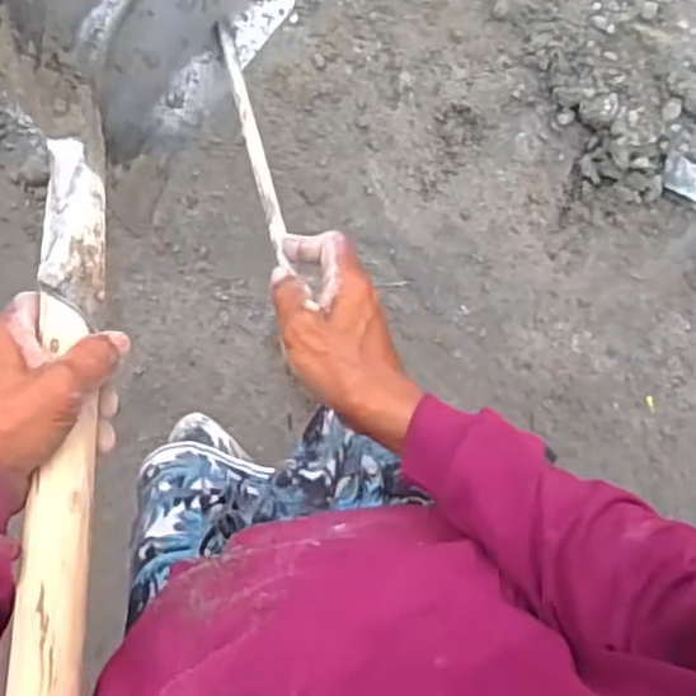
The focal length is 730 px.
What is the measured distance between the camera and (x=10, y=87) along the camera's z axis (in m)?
0.44

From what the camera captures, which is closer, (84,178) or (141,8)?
(84,178)

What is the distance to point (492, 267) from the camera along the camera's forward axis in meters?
1.33

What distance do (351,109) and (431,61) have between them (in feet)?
0.55

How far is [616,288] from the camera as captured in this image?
1347 mm

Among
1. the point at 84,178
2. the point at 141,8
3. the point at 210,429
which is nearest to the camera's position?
the point at 84,178

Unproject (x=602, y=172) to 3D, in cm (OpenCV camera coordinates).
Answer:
(46.2, -31.9, 132.3)

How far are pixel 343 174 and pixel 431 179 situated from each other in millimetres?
160

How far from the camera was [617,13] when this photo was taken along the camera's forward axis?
126.3 centimetres

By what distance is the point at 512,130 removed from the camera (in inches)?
51.18

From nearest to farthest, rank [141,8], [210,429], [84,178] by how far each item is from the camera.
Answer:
[84,178] → [141,8] → [210,429]

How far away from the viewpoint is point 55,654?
14.08 inches

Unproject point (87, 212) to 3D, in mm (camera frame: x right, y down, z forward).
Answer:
(-164, -85, 457)

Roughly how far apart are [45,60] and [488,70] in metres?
0.98

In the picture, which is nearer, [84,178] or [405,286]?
[84,178]

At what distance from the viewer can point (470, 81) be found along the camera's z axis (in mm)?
1296

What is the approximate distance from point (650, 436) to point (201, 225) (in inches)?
35.87

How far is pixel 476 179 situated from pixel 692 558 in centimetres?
104.4

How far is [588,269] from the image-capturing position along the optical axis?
52.75 inches

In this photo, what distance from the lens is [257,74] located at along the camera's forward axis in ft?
4.10

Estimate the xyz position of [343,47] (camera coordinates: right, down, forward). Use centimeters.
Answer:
(-0.8, -52.3, 126.9)

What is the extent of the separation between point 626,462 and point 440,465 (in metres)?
1.07

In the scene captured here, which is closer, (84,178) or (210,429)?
(84,178)
